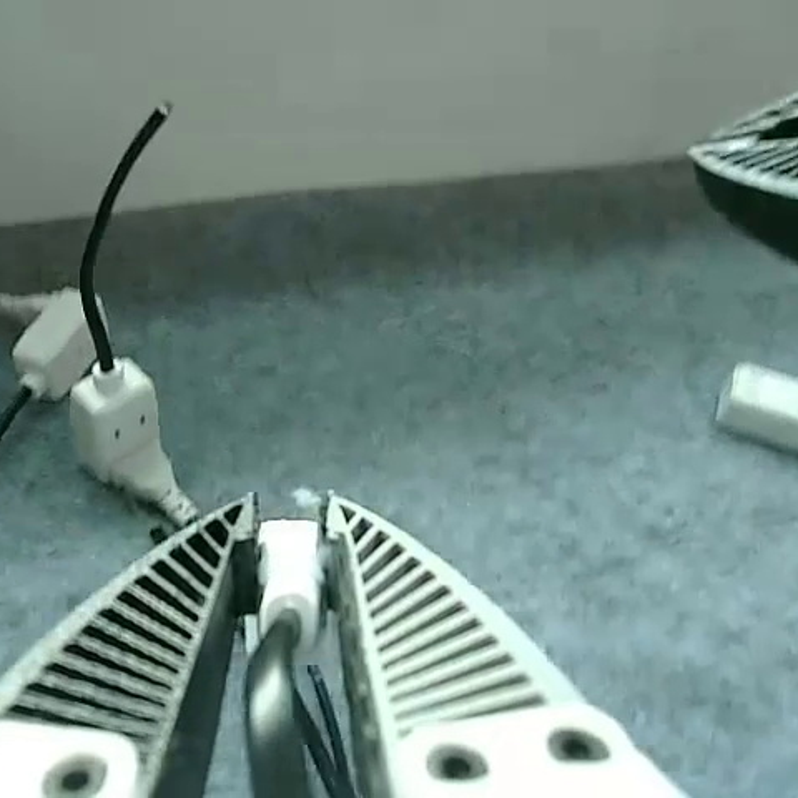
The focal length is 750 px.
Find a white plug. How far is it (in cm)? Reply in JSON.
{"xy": [113, 403], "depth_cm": 29.7}
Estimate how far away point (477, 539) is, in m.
0.31
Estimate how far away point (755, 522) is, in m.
0.32
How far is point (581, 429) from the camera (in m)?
0.36
